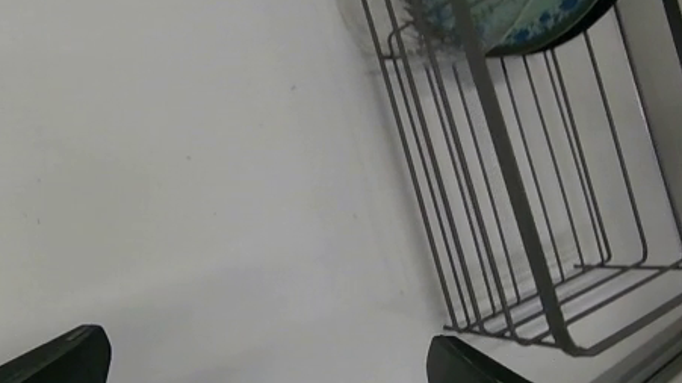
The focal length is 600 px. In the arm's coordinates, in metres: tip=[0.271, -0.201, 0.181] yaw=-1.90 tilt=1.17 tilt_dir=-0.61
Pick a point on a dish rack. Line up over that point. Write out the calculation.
Dish rack: at (533, 259)
Spot straight below the gripper: (87, 367)
Error right in the picture ≈ 0.199 m
Error up in the picture ≈ 0.058 m
Picture right, in the arm's axes = (cos(yaw), sin(yaw)) = (cos(-1.90), sin(-1.90)) = (-0.323, -0.946)
Picture up, in the arm's axes = (-sin(yaw), cos(yaw)) = (0.946, -0.323)
Move = error right · picture right + error up · picture up = 0.199 · (-0.323, -0.946) + 0.058 · (0.946, -0.323) = (-0.009, -0.207) m
Target = tip + move = (0.271, -0.201) + (-0.009, -0.207) = (0.262, -0.408) m
Length of the move = √((-0.009)² + (-0.207)²) = 0.207 m
Already lined up (within 0.02 m)? 0.207 ≥ 0.02, so no
